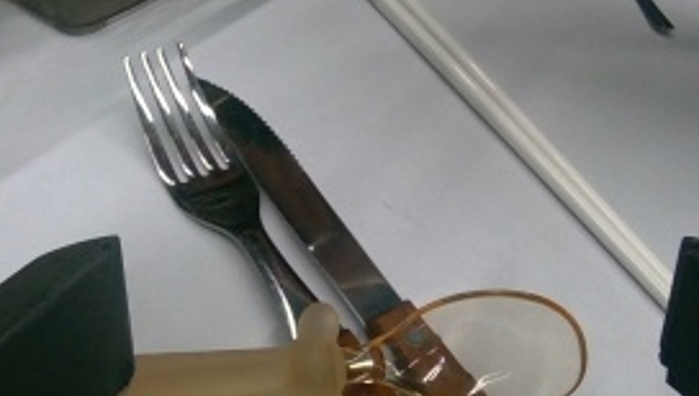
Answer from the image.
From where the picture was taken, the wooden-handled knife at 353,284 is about 0.14m away.
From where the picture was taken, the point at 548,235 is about 0.18m away.
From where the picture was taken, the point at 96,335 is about 0.07m away.
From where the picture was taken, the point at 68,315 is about 0.07m away.
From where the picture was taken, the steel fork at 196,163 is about 0.17m away.
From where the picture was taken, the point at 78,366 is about 0.07m away.
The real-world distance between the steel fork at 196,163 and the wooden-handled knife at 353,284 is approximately 0.06m.
